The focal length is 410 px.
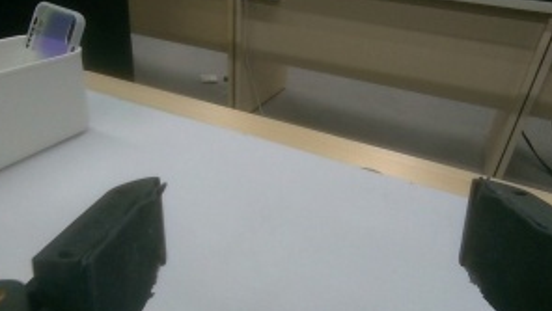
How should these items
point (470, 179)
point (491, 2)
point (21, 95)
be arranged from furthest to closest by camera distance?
point (491, 2)
point (470, 179)
point (21, 95)

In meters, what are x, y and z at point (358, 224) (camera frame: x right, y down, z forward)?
(0.073, 0.061, 0.355)

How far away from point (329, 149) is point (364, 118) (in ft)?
5.77

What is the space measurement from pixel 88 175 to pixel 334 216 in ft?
0.79

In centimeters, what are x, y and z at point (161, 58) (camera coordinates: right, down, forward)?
(-78.4, -66.2, 280.5)

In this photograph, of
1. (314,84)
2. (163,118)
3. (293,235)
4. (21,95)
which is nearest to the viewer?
(293,235)

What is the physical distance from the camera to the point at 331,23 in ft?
5.47

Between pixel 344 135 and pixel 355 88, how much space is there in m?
0.68

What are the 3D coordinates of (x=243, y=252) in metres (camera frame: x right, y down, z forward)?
(-0.026, 0.077, 0.319)

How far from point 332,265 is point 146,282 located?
247 millimetres

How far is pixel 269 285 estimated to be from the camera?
0.29 metres

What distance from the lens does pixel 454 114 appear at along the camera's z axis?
233.5 centimetres

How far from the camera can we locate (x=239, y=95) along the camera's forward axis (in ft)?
6.66

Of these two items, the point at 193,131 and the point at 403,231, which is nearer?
the point at 403,231

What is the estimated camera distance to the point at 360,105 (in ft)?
7.76

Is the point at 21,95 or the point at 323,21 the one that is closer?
the point at 21,95

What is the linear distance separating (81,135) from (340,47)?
139.3 centimetres

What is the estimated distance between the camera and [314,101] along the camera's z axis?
2.38 m

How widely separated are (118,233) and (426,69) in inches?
66.38

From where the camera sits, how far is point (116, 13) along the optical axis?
4.218ft

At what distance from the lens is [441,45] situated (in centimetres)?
153.6

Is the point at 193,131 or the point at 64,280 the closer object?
the point at 64,280

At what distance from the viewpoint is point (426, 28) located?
152.8cm
